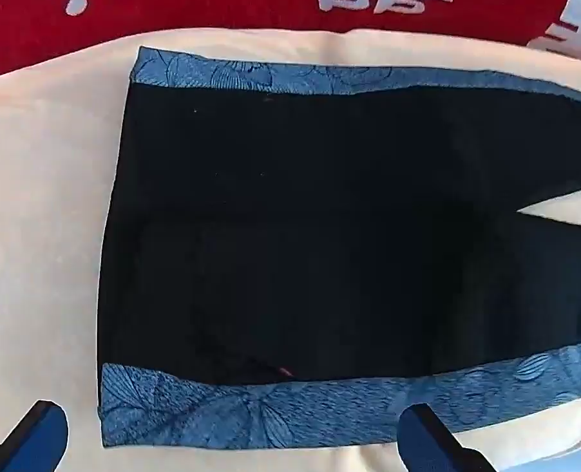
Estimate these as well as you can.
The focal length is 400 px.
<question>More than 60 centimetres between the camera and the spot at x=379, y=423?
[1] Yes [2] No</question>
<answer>[2] No</answer>
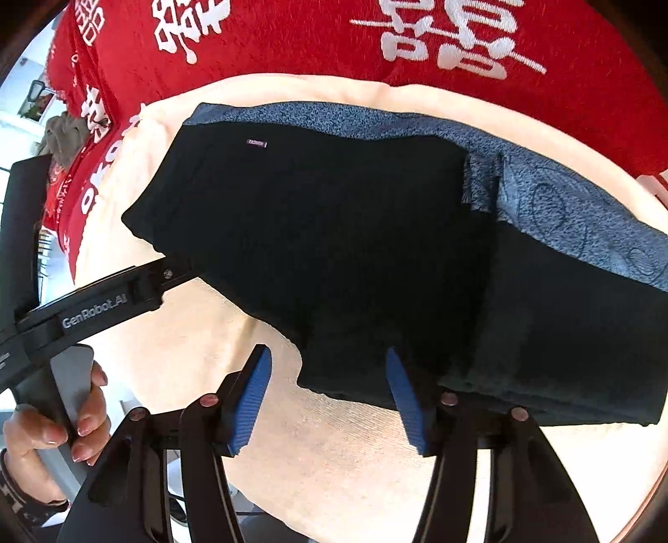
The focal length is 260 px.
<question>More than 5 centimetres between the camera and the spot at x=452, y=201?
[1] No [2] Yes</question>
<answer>[2] Yes</answer>
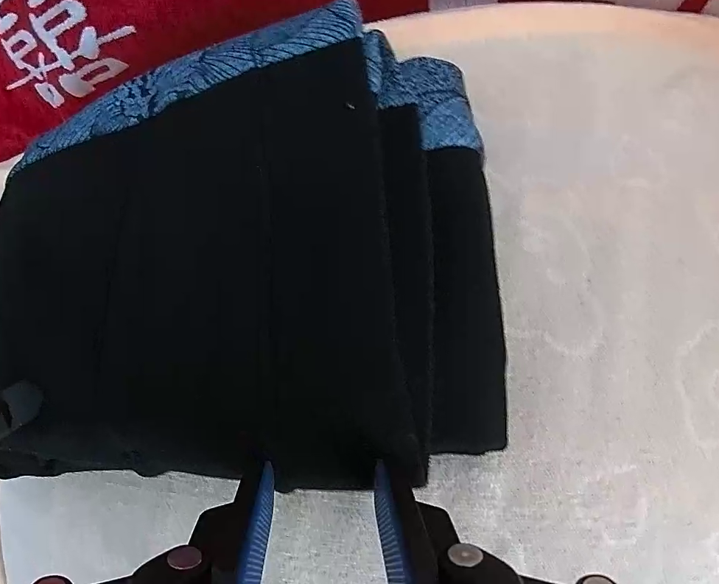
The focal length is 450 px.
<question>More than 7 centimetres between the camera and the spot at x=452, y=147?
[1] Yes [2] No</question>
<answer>[1] Yes</answer>
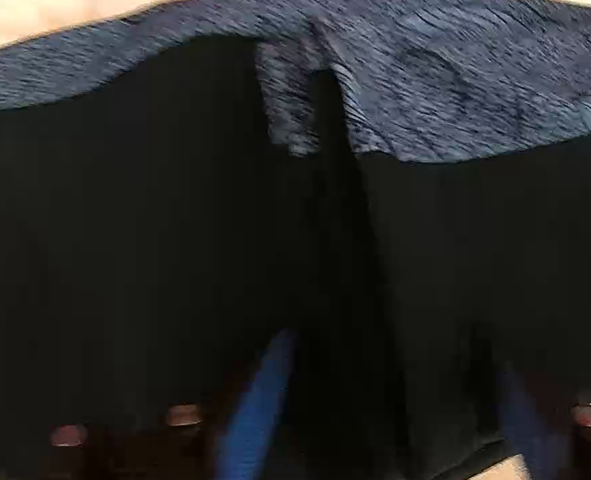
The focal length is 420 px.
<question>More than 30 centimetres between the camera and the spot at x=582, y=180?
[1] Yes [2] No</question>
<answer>[2] No</answer>
